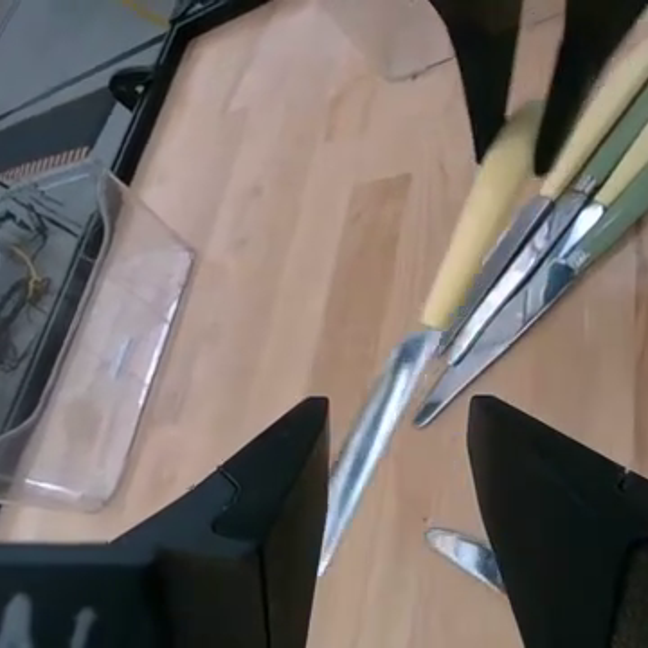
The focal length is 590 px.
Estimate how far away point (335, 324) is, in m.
0.380
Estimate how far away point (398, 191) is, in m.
0.402
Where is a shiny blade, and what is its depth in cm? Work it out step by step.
Position in the image: (548, 234)
Edge pixels: (451, 358), (580, 194)
Span in pixels = √((580 - 451)² + (358 - 194)²) = 209 px
True span ≈ 11.4 cm
Distance = focal length × true span / span in pixels = 590 × 11.4 / 209 = 32.2 cm
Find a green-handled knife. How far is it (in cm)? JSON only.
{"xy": [603, 224], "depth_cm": 30.2}
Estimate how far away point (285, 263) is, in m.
0.435
